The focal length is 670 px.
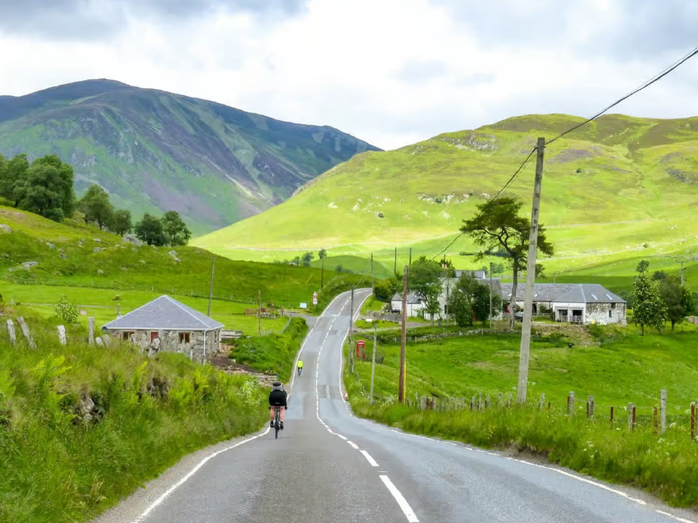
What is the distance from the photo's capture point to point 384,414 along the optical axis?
41969mm

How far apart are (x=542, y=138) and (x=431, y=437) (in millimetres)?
12730

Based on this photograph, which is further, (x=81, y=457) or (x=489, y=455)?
(x=489, y=455)

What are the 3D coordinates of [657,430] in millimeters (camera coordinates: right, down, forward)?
(8004, 4393, 17312)

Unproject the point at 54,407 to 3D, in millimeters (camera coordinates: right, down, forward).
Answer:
(-5202, 2581, 11812)

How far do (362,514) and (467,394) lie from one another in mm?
59067

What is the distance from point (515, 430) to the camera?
65.1 ft

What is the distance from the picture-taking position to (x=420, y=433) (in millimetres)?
30125

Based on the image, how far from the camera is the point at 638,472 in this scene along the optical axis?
1353 centimetres

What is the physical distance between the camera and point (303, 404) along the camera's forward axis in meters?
65.1

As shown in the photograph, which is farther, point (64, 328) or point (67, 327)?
point (67, 327)

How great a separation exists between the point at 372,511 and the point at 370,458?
641 centimetres

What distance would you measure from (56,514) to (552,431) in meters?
12.8

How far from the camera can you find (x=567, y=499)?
11.3m

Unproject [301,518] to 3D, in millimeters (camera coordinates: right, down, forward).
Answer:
(-694, 3757, 9750)

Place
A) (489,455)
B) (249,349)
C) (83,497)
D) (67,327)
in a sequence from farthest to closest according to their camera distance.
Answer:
(249,349) > (67,327) > (489,455) > (83,497)

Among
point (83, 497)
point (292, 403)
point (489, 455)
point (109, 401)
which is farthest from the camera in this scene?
point (292, 403)

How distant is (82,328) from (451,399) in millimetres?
21239

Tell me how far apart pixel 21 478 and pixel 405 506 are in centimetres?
559

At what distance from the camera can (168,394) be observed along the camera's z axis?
20.8 meters

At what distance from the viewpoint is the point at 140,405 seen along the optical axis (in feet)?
55.4

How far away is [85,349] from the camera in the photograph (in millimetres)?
17891

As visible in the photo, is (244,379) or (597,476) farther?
(244,379)
